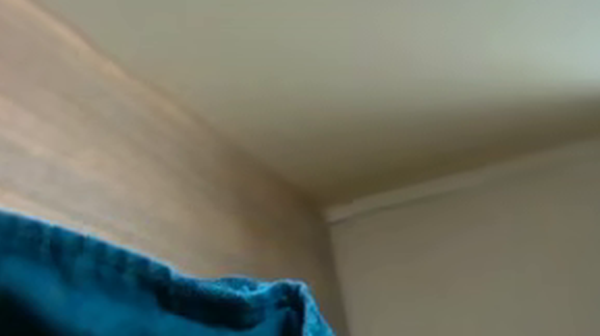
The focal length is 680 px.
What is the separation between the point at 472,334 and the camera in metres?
1.055

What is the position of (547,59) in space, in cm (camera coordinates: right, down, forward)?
(34.2, -15.0, 90.9)

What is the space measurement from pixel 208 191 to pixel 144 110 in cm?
13.8

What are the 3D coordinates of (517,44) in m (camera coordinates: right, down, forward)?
(0.289, -0.163, 0.872)

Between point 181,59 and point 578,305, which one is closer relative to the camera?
point 181,59

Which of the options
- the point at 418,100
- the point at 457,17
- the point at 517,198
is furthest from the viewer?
the point at 517,198

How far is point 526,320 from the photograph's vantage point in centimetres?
102.8

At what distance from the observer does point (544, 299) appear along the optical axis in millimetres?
1026

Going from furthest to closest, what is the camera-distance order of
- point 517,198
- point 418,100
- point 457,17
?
point 517,198, point 418,100, point 457,17

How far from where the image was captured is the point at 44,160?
0.648 m

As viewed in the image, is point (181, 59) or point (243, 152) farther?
point (243, 152)

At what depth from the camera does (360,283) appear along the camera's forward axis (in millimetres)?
1166

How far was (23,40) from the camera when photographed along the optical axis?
684 millimetres

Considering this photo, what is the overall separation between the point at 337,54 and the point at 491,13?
0.195m

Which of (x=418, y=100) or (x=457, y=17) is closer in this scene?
(x=457, y=17)

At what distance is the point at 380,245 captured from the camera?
117.7 centimetres

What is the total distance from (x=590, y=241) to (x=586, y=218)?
39mm

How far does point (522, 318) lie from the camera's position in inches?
40.59

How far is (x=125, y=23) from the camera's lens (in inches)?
30.08

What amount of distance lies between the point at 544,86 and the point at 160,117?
0.546 meters

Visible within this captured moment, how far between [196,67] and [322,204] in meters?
0.460

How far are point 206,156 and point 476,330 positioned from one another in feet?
1.670

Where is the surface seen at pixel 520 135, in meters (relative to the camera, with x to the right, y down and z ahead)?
(0.366, -0.053, 1.092)
